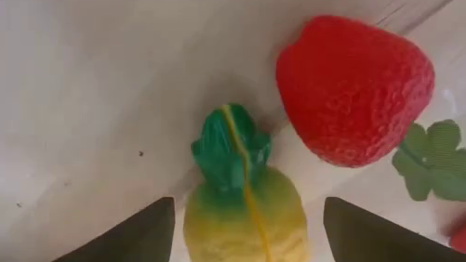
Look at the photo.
> Always grabbing the leftmost remaining item in view, which of the toy pineapple or the red strawberry at (354, 75) gets picked second?
The red strawberry
> If the gripper drifted off the toy pineapple and ended up over the red strawberry at (354, 75), which way did it drift, left or right?
Right
